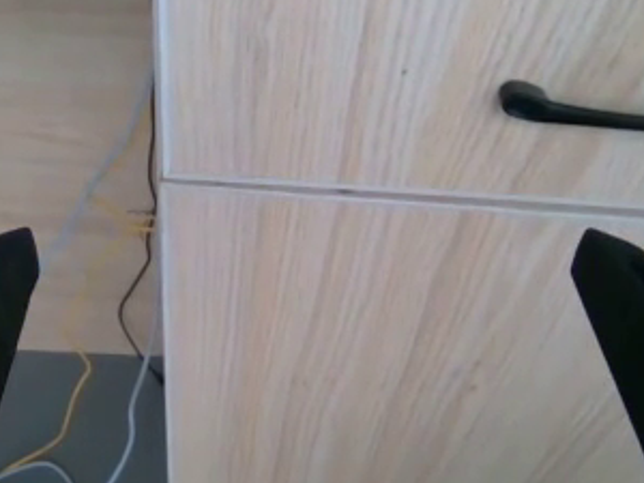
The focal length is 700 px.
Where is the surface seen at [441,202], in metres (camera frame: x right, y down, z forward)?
(0.055, -0.018, 0.346)

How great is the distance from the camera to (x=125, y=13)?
838 mm

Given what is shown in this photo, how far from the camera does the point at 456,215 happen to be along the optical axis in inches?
13.83

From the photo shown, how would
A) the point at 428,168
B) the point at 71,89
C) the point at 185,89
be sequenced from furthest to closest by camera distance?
the point at 71,89 → the point at 428,168 → the point at 185,89

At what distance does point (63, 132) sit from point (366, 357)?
67.9 cm

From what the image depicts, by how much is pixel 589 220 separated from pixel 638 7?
10.7 centimetres

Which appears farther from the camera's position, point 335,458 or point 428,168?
point 335,458

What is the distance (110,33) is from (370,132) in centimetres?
63.8

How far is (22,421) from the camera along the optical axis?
1.160 metres

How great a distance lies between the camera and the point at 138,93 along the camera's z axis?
2.975ft

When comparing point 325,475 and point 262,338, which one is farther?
point 325,475

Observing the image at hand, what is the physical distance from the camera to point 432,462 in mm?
520

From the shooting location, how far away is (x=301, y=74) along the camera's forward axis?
295 mm

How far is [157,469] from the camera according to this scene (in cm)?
113.9

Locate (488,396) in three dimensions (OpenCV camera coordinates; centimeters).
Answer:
(10.4, 9.8, 46.0)

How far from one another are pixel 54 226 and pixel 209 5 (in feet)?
2.865

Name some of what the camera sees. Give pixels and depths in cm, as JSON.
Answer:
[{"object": "cabinet drawers", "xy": [434, 74], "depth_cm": 29.8}]

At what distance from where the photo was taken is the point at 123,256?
1107 mm
